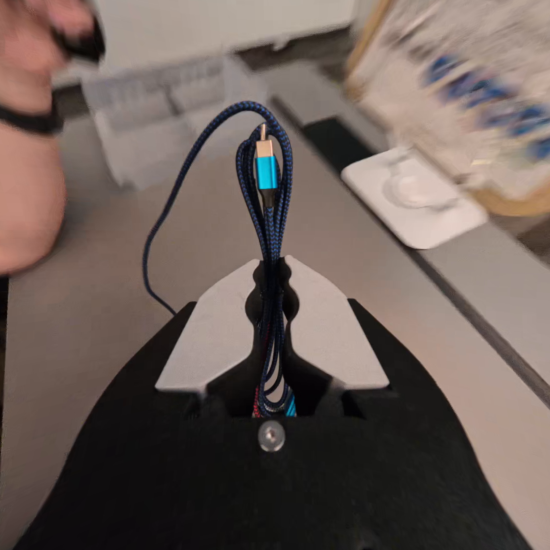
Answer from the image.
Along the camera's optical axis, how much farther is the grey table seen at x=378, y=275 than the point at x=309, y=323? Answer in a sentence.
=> Depth difference is 10.8in.
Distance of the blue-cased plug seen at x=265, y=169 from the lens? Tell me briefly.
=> Close to 4.5in.
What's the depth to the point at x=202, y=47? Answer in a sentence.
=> It's 86.6in away.
